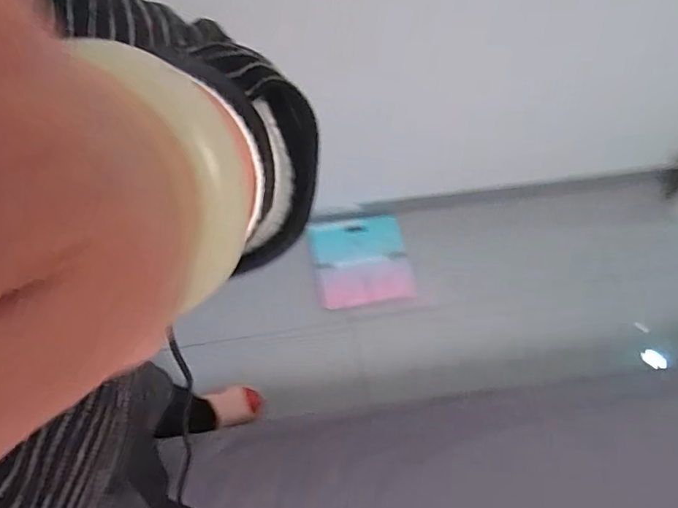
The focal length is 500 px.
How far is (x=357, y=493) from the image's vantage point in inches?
26.35

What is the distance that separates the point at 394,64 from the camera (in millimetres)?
1009

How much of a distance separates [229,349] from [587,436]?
2.685 ft

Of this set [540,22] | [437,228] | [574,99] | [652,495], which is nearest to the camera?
[652,495]

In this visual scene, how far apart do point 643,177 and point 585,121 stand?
1.666 ft

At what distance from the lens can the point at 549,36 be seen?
3.042 ft

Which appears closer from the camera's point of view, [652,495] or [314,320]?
[652,495]

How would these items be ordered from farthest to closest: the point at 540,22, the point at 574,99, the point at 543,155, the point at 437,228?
the point at 437,228 → the point at 543,155 → the point at 574,99 → the point at 540,22

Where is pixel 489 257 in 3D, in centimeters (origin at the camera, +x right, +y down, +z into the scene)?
(43.8, 0.9, 143.1)

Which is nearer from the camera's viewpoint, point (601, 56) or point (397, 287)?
point (601, 56)

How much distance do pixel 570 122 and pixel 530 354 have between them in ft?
1.983

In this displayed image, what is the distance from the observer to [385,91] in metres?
1.086

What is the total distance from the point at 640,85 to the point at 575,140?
0.624ft

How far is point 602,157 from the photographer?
49.26 inches

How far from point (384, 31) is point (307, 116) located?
793mm

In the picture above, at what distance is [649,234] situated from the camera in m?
1.489

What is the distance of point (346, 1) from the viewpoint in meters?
0.849

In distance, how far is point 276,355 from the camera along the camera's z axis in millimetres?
1265

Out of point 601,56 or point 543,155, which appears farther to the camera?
point 543,155

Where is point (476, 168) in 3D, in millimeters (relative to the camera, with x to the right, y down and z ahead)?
(374, -229, 1336)

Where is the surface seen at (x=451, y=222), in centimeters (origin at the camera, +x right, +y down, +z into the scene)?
(32.7, -9.1, 142.3)

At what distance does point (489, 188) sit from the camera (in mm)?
1419

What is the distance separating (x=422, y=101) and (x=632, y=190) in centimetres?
82.7
